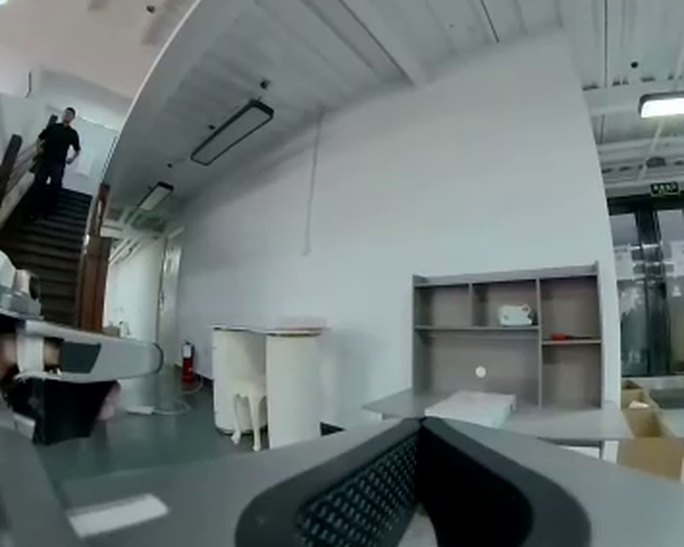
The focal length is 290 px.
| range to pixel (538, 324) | 1.005 m. |
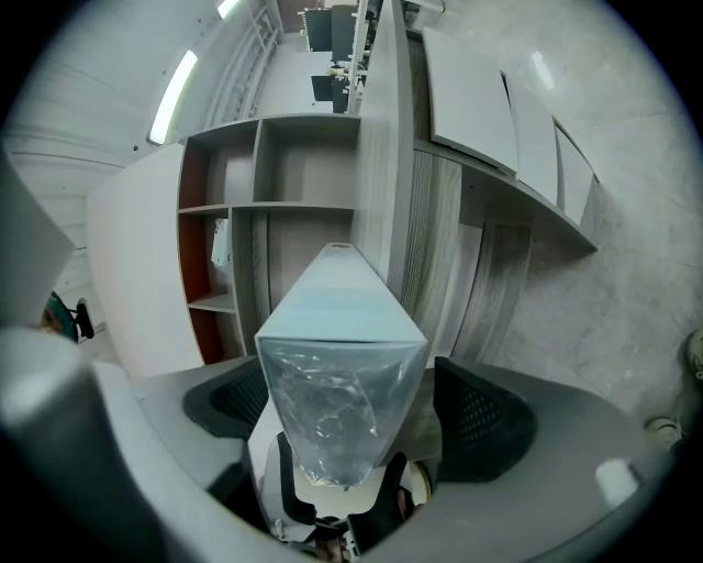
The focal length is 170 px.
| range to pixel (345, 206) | 0.397 m. |
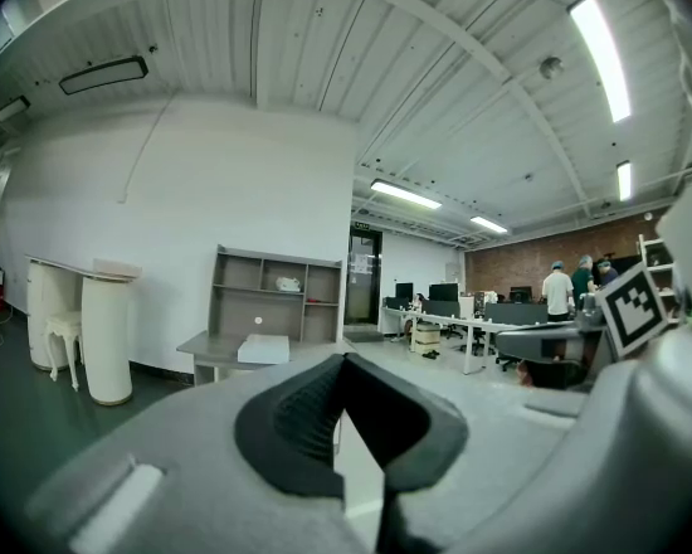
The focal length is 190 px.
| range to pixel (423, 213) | 3.784 m. |
